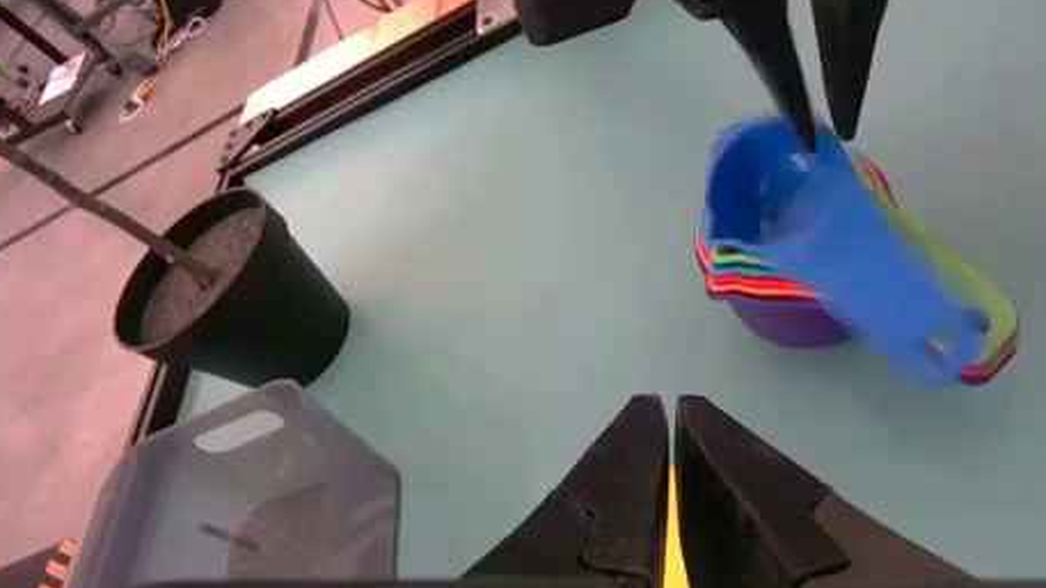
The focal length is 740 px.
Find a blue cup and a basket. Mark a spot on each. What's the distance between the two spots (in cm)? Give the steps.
Blue cup: at (836, 223), depth ~ 27.5 cm
Basket: at (241, 486), depth ~ 42.6 cm
Offset in the image plane ~ 32.5 cm
Depth offset = 42.6 - 27.5 = 15.1 cm
Distance = sqrt(offset in the image plane**2 + depth offset**2) = sqrt(32.5**2 + 15.1**2) = 35.8 cm
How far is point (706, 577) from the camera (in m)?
0.083
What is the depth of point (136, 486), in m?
0.395
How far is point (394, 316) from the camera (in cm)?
48.3
